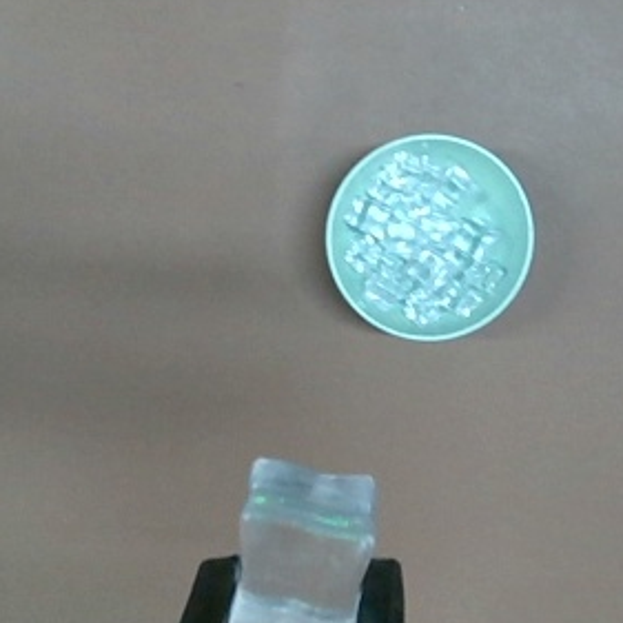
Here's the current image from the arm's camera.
Prompt: Could you say which is larger in real life, the green bowl at (499,202) or the ice at (309,522)?
[a] the ice [b] the green bowl
Response: b

Prompt: Which is it for the green bowl at (499,202) to reach the ice at (309,522): farther from the camera, or closer to it?
[a] closer [b] farther
Response: a

Prompt: If the robot picked up the green bowl at (499,202), which horizontal direction would it need to carry it to reach the ice at (309,522)?
[a] right [b] left
Response: b

Prompt: In the image, to move the green bowl at (499,202) to the ice at (309,522), is the direction down or up?
[a] up [b] down
Response: b

